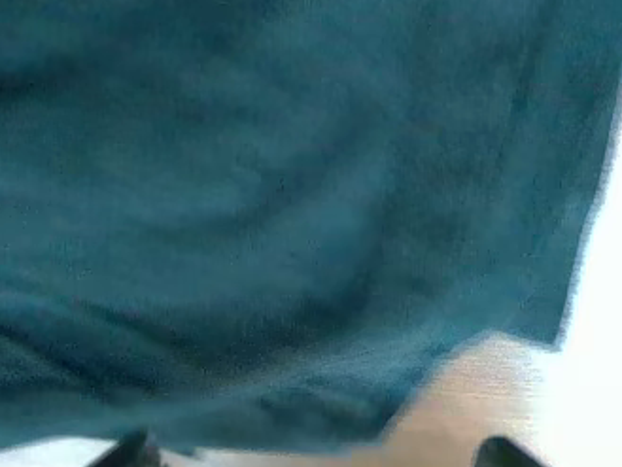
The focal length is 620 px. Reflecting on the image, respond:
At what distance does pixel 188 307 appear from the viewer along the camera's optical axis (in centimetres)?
23.3

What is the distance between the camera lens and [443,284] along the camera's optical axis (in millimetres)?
202

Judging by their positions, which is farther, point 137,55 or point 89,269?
point 89,269

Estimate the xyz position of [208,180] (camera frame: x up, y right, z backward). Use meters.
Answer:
(0.017, -0.034, -0.203)

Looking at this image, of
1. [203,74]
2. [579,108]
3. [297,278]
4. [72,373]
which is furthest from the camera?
[72,373]

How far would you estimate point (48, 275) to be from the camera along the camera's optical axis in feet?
0.773

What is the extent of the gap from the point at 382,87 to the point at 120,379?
0.163 m

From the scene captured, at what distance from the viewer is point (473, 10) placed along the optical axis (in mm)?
163

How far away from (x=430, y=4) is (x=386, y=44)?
0.051ft

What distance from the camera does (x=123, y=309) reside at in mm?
239

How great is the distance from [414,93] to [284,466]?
171 mm

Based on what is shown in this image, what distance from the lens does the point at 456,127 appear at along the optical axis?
179mm

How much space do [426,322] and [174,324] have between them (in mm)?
97

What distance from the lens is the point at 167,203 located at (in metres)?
0.210

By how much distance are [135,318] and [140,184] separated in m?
0.062

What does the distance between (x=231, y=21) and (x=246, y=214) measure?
6.3 cm

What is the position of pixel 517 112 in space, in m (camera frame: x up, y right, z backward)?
(0.034, 0.058, -0.173)

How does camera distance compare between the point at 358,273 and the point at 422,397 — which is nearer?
the point at 358,273

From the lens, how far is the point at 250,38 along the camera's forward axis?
0.591 ft

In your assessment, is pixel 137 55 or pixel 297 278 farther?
pixel 297 278

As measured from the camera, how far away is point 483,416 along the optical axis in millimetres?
227

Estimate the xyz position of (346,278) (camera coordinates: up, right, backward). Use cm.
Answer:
(-1.6, 1.2, -21.0)

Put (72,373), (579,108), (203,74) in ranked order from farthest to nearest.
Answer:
(72,373) > (203,74) > (579,108)
